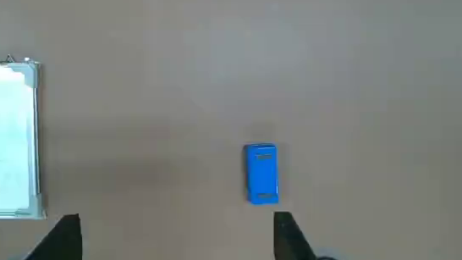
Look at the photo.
Is the blue eraser at pixel 261,159's width under 2 centimeters? Reply YES or NO.
NO
Give the true size of the blue eraser at pixel 261,159 along its longest axis. (Unit: cm)
Best guess, 11.2 centimeters.
